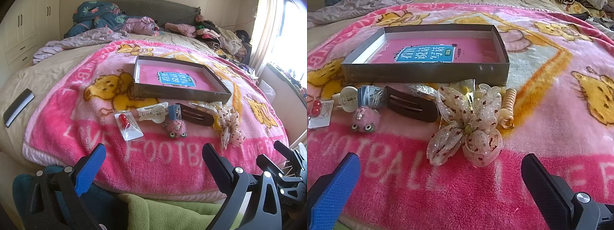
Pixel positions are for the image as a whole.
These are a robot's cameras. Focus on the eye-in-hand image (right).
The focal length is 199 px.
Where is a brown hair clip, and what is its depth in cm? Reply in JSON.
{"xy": [410, 106], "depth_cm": 28.4}
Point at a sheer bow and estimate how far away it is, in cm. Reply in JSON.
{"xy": [467, 129], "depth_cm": 23.7}
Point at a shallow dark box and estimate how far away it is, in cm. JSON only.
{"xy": [378, 42], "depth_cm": 48.5}
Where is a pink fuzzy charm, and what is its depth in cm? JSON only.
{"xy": [365, 119], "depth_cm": 25.6}
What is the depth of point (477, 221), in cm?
17.8
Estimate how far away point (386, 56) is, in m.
0.430
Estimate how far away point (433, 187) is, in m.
0.205
